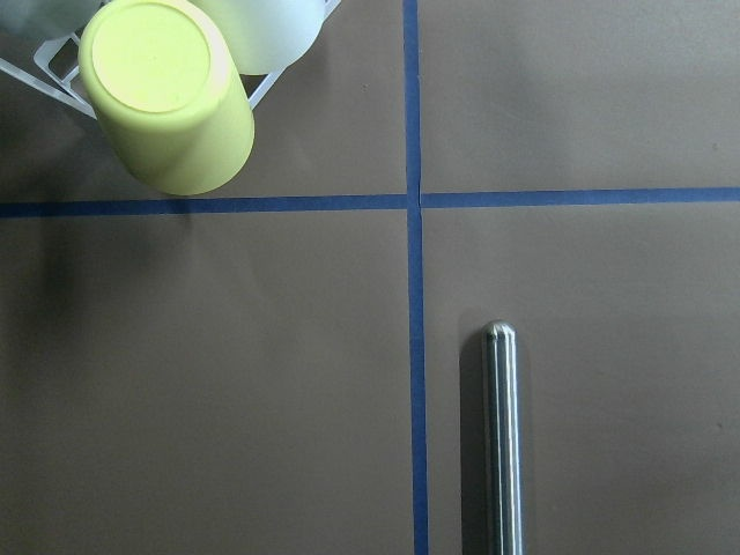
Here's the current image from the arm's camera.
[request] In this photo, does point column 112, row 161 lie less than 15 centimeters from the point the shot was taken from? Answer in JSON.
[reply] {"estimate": false}
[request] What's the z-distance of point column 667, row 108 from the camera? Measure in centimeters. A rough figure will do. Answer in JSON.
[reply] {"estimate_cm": 36}
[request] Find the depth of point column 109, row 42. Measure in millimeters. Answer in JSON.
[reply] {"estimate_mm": 202}
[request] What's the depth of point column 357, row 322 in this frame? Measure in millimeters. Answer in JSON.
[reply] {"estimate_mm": 363}
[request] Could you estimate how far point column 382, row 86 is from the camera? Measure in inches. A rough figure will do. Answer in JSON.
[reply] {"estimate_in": 14}
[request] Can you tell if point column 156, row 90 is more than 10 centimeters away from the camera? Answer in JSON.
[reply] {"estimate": true}
